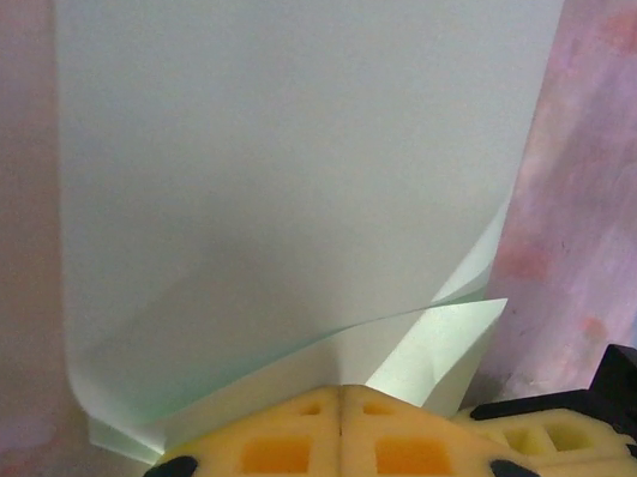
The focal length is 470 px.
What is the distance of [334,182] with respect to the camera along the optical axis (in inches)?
3.01

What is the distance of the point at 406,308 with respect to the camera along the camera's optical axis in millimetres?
104

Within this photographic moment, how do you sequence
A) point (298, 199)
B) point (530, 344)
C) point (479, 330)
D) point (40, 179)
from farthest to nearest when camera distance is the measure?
point (530, 344), point (479, 330), point (298, 199), point (40, 179)

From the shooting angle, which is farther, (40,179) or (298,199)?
(298,199)

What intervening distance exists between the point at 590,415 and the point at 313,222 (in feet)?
0.34

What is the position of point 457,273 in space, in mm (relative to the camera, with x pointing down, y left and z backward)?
(9, -35, -116)

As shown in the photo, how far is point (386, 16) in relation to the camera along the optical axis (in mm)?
74

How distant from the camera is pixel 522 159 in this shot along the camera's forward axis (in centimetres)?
12.3

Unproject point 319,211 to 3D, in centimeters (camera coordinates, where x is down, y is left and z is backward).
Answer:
(-0.4, 0.0, -7.6)

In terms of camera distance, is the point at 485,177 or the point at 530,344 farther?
the point at 530,344

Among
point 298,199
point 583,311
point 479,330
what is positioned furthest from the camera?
point 583,311

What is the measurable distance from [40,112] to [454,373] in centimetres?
11.6

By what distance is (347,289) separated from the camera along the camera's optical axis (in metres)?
0.09

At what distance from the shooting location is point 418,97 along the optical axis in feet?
0.28

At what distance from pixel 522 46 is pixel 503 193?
0.118 ft

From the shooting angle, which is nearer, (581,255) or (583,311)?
(581,255)

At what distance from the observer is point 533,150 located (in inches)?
4.96

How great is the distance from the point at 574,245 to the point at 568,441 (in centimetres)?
8.0

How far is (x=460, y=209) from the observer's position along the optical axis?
0.352 feet

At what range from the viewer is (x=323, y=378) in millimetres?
90

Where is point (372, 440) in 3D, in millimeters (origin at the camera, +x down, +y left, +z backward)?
(30, -8, -70)

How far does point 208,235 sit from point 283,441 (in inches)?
1.32
